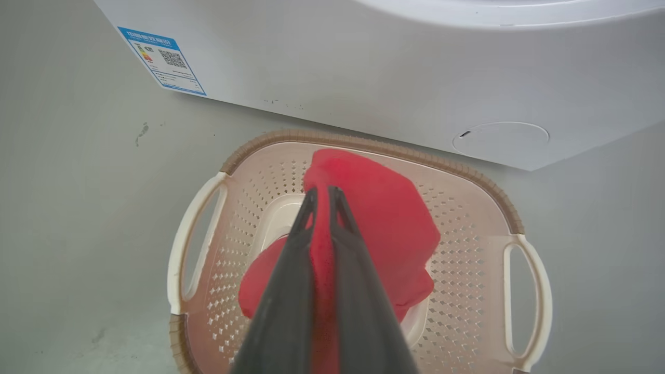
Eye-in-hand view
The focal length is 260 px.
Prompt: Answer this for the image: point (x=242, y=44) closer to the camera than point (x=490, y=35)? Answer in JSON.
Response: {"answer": false}

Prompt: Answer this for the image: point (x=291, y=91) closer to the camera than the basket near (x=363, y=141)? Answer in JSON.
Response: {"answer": false}

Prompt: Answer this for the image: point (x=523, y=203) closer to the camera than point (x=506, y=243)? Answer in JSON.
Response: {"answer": false}

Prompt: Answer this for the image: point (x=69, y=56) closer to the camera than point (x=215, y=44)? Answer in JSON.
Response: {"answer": false}

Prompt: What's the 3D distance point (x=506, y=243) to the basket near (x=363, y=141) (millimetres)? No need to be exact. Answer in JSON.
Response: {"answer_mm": 177}

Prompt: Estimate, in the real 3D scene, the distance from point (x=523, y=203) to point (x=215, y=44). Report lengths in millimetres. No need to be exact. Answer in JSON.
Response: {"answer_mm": 512}

